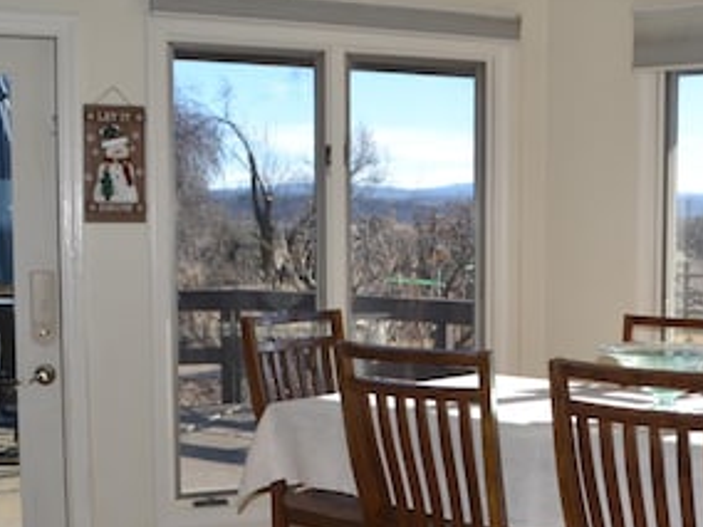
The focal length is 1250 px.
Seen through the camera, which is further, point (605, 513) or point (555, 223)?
point (555, 223)

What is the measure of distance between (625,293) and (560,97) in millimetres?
786

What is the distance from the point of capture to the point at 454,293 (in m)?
4.72

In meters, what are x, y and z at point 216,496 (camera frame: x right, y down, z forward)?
(-0.46, 0.80, 4.38)

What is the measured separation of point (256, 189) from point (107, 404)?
2.91ft

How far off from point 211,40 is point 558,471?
7.55 feet

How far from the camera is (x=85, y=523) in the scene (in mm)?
4192

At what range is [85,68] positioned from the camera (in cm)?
418

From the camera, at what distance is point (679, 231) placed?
4.50 meters

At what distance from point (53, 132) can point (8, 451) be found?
1.04 metres

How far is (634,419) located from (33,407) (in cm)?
244

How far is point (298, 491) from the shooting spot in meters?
3.75

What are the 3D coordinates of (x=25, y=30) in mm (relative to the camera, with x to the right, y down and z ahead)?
(-1012, -729, 4133)

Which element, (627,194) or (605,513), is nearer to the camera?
(605,513)

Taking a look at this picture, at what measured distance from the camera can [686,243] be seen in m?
4.49

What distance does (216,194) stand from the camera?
4399 mm

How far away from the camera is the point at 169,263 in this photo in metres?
4.29

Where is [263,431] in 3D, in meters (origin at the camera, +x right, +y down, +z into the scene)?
(-0.23, 0.45, 3.39)

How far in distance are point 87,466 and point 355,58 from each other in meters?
1.68

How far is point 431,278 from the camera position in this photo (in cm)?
469
